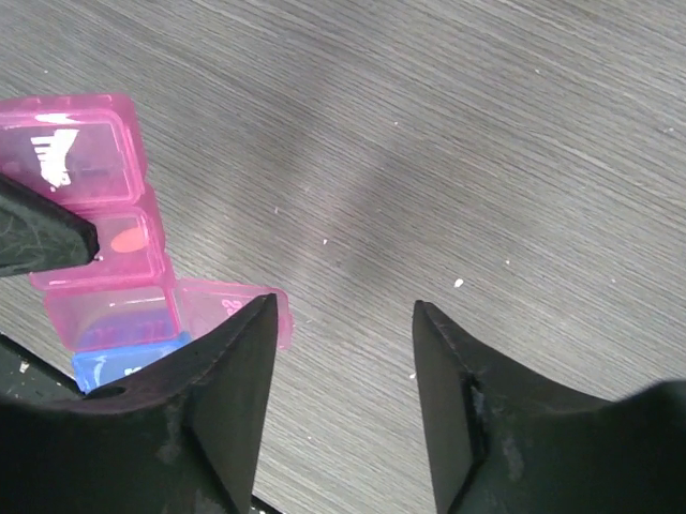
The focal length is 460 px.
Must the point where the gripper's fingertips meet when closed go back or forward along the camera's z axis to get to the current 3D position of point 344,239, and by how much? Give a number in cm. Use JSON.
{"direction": "forward", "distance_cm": 12.3}

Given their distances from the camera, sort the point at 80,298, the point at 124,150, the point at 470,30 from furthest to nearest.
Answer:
the point at 470,30 > the point at 80,298 > the point at 124,150

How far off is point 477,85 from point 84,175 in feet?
0.656

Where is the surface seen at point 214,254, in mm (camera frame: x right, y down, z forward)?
(-79, -2, 289)

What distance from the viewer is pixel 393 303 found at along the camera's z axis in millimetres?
272

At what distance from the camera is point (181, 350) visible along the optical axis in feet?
0.325

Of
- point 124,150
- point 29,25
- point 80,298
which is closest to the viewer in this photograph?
point 124,150

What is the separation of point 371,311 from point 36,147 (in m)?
0.192

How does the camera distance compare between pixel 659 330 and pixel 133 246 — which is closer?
pixel 133 246

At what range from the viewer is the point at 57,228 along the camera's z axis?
12.7 centimetres

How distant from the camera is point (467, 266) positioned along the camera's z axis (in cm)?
26.1

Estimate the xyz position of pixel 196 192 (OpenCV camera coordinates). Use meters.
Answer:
(-0.090, -0.040, 0.286)

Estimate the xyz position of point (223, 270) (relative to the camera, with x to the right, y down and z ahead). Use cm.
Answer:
(-7.4, 0.8, 28.9)

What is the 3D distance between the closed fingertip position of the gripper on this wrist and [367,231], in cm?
12.5

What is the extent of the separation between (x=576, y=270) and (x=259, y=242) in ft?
0.595

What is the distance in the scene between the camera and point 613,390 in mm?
254

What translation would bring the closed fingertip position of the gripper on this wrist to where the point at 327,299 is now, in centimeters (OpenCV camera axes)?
(-0.9, 0.8, 12.9)

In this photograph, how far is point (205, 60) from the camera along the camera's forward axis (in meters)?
0.275

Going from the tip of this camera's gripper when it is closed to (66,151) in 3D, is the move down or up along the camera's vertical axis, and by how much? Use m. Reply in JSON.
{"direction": "up", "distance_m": 0.045}

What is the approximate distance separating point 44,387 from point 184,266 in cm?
14.2

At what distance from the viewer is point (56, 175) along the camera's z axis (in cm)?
12.5

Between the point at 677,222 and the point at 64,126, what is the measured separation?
27.4 cm

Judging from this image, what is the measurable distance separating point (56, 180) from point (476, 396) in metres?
0.120

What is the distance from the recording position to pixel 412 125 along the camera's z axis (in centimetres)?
25.7

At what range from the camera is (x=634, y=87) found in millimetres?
233

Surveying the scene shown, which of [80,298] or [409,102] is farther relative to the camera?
[409,102]
